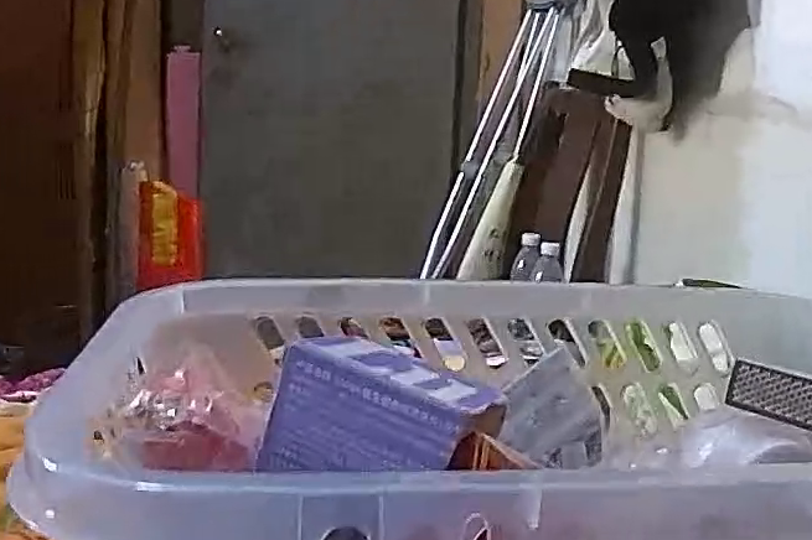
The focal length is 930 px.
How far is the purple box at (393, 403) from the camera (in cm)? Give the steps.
True size ≈ 6.2 cm
Endpoints: (273, 403), (502, 403)
Size in pixels = 502 − 273 = 229 px
Distance from the camera = focal length × true size / size in pixels = 930 × 6.2 / 229 = 25.2 cm
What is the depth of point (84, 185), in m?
2.27
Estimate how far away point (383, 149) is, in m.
2.65
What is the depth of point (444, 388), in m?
0.24
